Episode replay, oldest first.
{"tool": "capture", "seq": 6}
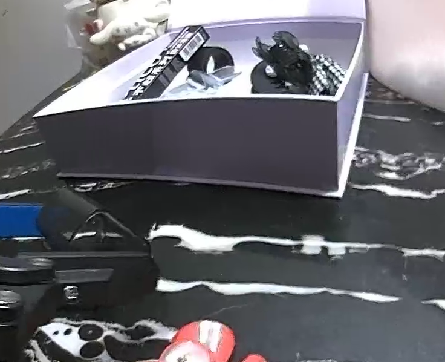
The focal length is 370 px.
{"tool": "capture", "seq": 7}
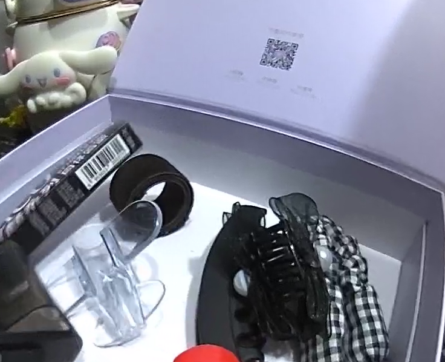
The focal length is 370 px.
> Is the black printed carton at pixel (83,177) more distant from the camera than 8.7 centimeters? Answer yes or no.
yes
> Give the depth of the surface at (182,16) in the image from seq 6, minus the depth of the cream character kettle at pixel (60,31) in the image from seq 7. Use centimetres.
19
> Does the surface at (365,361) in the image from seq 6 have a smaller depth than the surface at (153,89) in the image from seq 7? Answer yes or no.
yes
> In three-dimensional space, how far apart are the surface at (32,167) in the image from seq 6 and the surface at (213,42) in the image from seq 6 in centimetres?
23
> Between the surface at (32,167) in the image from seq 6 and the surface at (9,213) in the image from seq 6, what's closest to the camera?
surface at (9,213) in the image from seq 6
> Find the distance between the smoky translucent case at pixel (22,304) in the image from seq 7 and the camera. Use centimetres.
12
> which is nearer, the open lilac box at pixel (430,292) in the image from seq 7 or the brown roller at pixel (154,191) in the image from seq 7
open lilac box
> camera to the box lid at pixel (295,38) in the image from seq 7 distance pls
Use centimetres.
21
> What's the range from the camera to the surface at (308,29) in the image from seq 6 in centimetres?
36
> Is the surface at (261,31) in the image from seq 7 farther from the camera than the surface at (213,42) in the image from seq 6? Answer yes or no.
no
